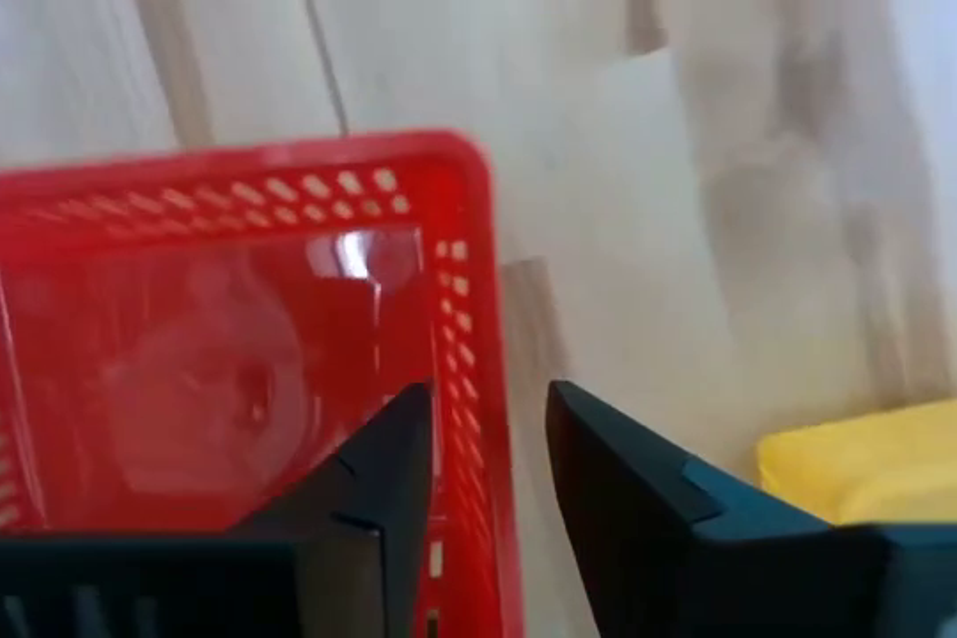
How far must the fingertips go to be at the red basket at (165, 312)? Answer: 10.3cm away.
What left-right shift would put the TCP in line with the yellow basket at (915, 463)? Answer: Something like 8.3cm right.
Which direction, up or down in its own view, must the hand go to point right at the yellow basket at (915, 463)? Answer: It's down.
